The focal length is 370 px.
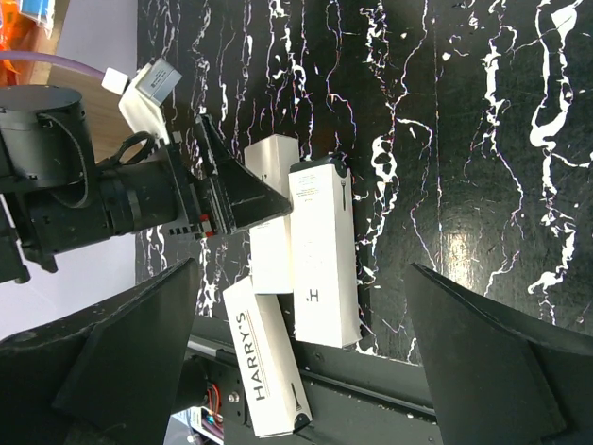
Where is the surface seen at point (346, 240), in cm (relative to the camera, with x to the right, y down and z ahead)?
(4.6, 1.7, 34.4)

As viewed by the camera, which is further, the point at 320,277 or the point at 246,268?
the point at 246,268

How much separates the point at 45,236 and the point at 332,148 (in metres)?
0.26

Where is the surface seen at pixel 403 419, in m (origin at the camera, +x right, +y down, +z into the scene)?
(0.093, 0.170, 0.316)

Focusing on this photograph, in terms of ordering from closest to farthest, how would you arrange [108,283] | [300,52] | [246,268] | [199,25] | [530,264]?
[530,264], [300,52], [246,268], [199,25], [108,283]

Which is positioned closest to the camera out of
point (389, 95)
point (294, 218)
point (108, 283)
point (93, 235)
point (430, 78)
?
point (93, 235)

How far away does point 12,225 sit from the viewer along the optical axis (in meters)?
0.26

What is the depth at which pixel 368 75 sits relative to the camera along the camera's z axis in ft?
1.16

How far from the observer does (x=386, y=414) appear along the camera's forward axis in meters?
0.33

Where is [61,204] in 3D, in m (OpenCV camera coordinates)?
(-0.168, -0.013, 0.265)

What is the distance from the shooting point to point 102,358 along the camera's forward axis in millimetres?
81

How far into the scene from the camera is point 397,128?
0.33 meters

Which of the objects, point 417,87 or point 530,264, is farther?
point 417,87

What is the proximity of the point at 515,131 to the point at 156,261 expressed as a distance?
22.41 inches

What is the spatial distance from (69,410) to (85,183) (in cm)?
22.7

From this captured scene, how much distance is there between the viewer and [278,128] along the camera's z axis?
437mm

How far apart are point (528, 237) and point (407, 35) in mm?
200

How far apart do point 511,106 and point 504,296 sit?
0.14 meters

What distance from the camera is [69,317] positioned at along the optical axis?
9.2cm

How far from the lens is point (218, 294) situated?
513mm

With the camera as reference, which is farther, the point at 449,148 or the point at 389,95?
the point at 389,95

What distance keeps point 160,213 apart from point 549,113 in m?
0.30

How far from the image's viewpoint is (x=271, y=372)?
1.266ft
